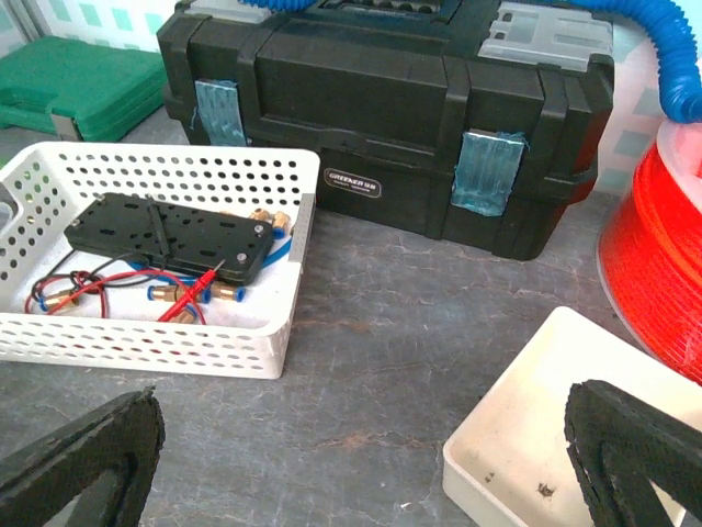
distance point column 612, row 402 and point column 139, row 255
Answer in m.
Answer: 0.405 meters
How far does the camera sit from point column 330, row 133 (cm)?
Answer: 38.8 centimeters
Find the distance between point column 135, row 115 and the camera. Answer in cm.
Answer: 59.7 centimeters
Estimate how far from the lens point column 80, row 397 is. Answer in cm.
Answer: 34.2 centimeters
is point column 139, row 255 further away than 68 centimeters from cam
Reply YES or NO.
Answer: NO
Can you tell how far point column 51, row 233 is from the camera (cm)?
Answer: 44.9 centimeters
